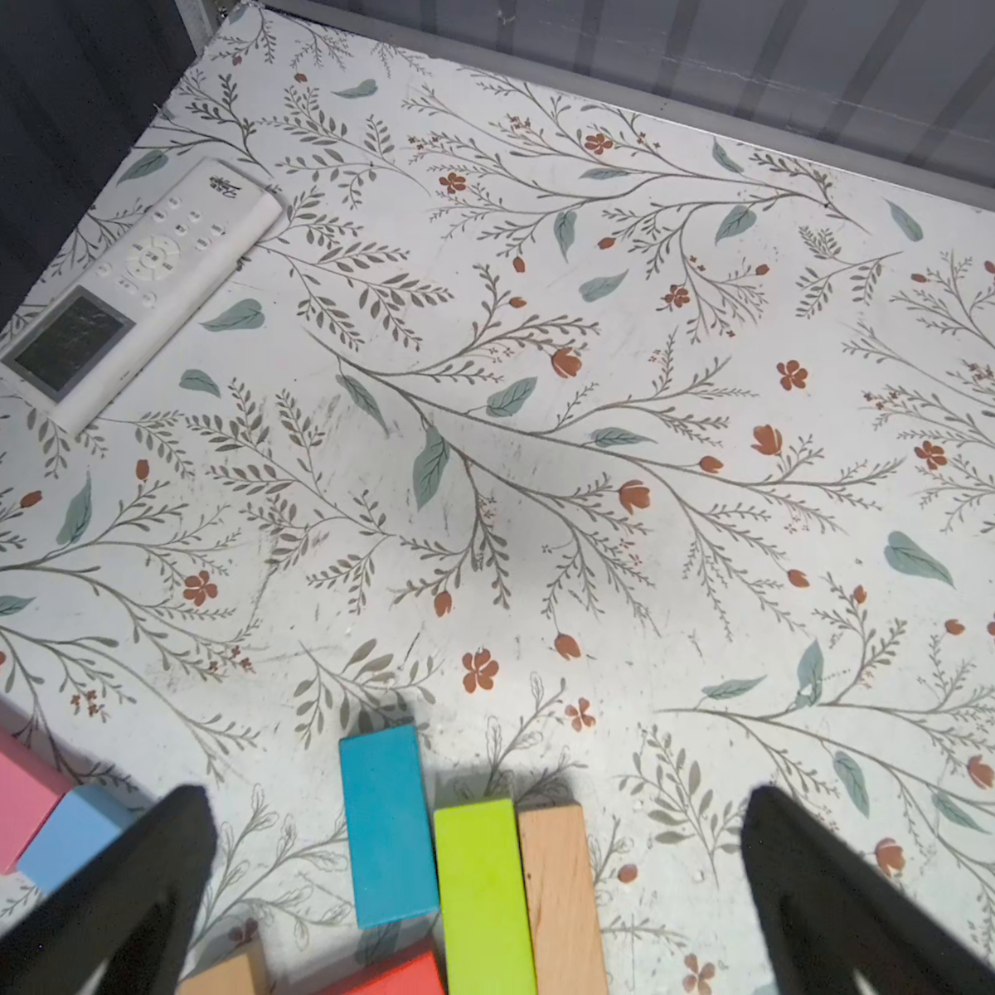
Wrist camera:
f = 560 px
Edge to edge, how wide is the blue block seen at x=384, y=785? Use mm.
30

